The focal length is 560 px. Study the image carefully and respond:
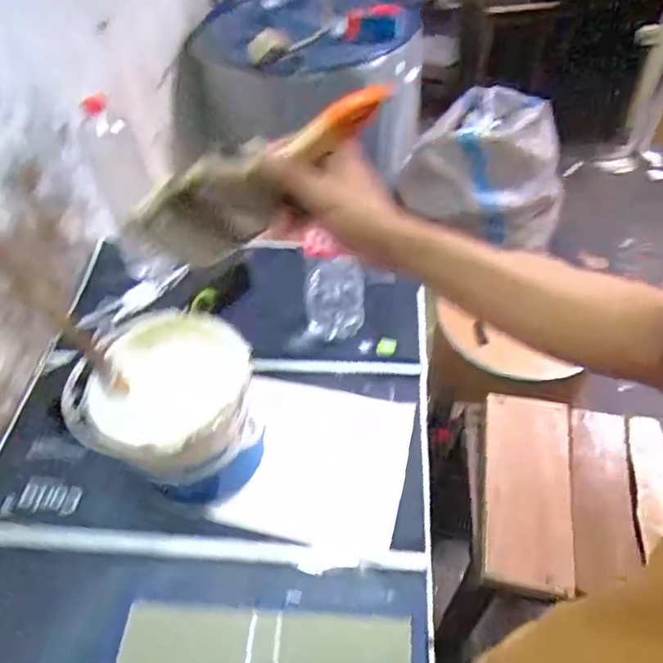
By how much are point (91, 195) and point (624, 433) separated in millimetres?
1027

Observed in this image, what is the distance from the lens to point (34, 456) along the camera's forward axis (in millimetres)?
819

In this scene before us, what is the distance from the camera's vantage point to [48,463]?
811 millimetres

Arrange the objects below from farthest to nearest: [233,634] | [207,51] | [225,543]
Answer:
[207,51] > [225,543] > [233,634]

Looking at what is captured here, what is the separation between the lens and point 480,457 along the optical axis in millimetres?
995

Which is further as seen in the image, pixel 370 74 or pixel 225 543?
pixel 370 74

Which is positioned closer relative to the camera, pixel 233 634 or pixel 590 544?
pixel 233 634

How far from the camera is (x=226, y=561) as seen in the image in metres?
0.709

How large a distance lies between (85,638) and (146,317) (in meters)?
0.397

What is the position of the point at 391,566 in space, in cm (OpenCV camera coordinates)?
(7.4, 28.7, 68.2)

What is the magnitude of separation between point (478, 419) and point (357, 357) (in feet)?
0.895

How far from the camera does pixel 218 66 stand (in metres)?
1.470

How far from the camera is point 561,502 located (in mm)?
980

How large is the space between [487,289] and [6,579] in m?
0.699

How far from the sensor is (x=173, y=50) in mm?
1483

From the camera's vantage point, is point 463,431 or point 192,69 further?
point 192,69

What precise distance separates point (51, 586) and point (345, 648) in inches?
14.92

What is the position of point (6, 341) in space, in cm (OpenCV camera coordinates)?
(-47.7, 1.5, 81.6)

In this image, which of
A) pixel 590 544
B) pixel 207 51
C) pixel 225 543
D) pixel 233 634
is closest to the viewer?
pixel 233 634

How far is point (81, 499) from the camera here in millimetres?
782

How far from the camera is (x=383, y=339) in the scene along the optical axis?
0.901 m

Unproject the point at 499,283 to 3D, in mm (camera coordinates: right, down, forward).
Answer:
(136, -39, 452)

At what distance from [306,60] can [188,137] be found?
0.486 meters
